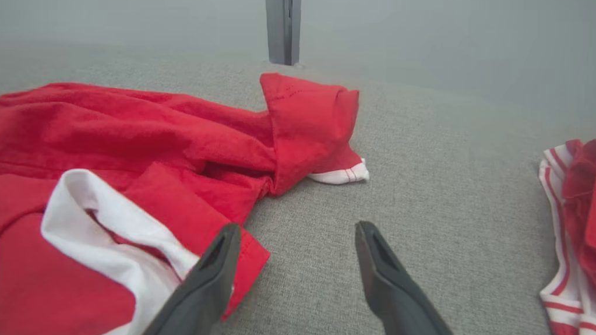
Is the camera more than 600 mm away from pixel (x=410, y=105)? no
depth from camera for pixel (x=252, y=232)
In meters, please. ~0.183 m
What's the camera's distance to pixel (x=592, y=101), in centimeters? ~55.0 cm
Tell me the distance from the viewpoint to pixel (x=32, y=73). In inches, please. ~13.8 in
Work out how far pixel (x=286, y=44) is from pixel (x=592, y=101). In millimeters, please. ~618 mm
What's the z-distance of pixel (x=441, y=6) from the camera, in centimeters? ~54.4 cm
